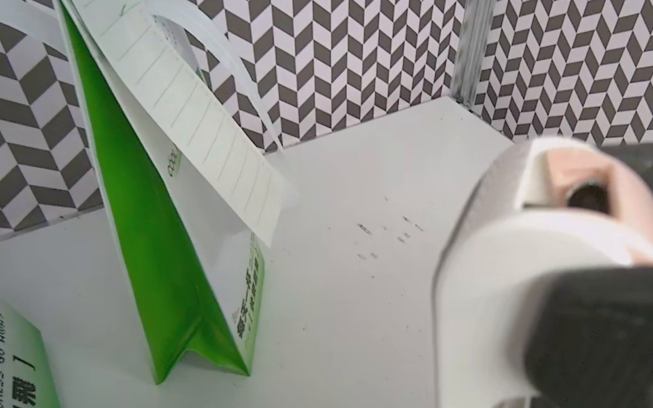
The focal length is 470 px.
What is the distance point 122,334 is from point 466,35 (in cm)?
60.0

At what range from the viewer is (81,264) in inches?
19.29

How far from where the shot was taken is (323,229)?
1.747ft

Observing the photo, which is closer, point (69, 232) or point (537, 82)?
point (69, 232)

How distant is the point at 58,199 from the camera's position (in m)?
0.543

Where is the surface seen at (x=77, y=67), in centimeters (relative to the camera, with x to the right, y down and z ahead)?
(-10.0, -5.2, 25.4)

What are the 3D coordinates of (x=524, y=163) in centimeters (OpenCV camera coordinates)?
(2.9, -0.6, 6.6)

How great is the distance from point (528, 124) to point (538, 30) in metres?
0.130

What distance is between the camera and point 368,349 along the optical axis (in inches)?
16.35

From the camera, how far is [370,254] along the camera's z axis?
0.507 metres

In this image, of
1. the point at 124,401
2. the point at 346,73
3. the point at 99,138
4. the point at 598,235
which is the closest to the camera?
the point at 598,235

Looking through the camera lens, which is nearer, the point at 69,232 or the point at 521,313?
the point at 521,313

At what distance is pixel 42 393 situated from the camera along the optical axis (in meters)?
0.355

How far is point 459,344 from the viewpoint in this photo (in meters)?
0.060

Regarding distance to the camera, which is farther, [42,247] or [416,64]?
[416,64]

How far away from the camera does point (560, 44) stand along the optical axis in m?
0.636

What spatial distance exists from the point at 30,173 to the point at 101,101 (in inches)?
11.60

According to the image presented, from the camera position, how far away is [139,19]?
27.5 cm

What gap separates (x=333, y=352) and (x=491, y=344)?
14.60 inches

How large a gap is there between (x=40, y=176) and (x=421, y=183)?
1.248 ft

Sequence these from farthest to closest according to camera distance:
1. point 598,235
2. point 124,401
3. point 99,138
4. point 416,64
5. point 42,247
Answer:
point 416,64 → point 42,247 → point 124,401 → point 99,138 → point 598,235

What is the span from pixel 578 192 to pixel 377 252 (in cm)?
45.2

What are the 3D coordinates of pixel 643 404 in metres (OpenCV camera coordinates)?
(0.037, 0.022, 0.046)
